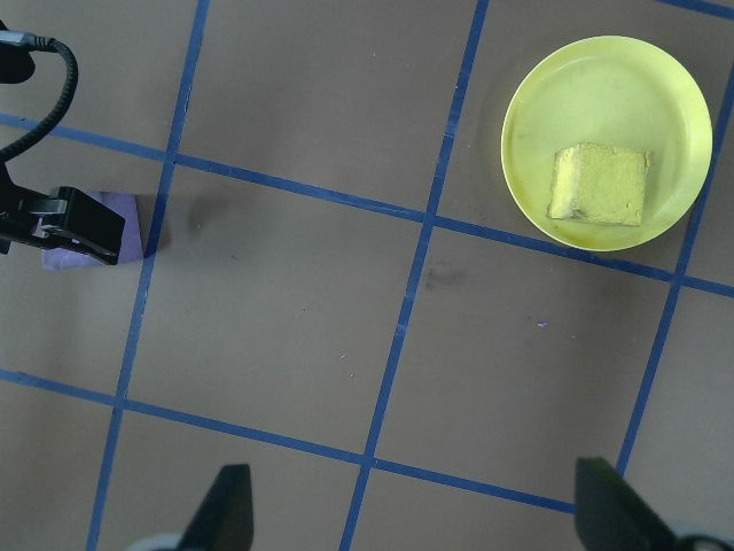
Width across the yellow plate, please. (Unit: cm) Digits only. 18.3
